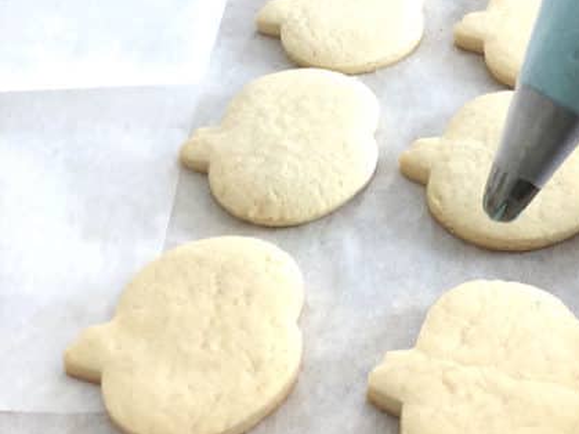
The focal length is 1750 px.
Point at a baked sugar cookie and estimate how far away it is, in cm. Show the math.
Position in the image: (198, 344)
Edges: (109, 413), (295, 264)
Span in pixels = sqrt((295 - 109)**2 + (413 - 264)**2) = 238 px
Real span ~ 7.1 cm
Distance from the camera = focal length * real span / span in pixels = 1750 * 7.1 / 238 = 52.2 cm
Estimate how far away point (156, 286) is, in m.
0.539
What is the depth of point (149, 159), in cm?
59.1
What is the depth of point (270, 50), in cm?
63.6
